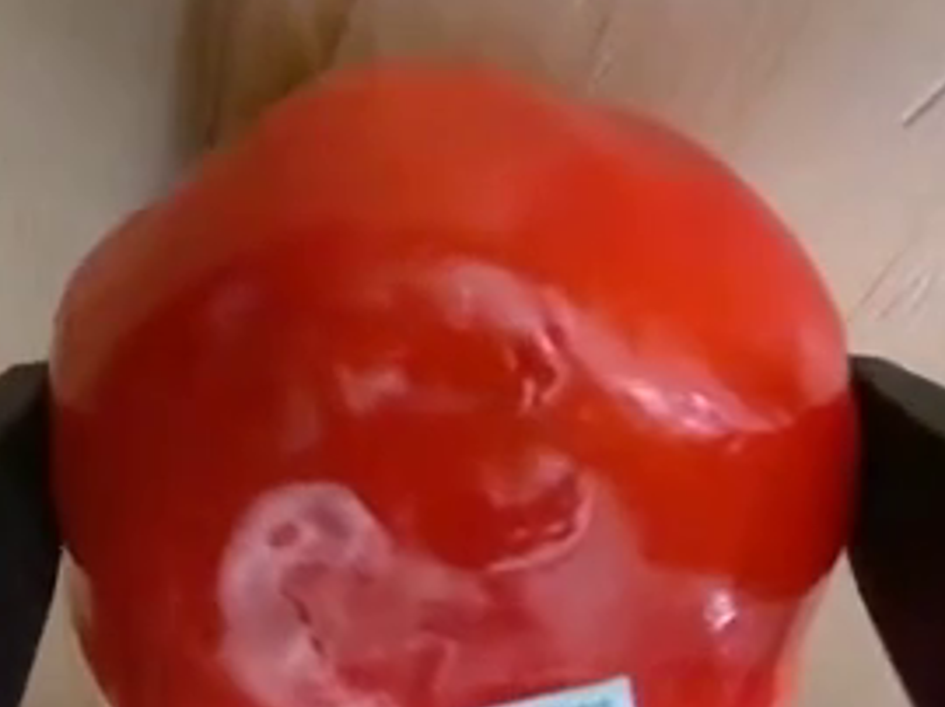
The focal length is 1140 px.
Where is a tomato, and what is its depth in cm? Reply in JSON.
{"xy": [446, 509], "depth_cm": 8.4}
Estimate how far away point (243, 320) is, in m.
0.085
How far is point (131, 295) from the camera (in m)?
0.093
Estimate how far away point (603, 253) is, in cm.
8.5
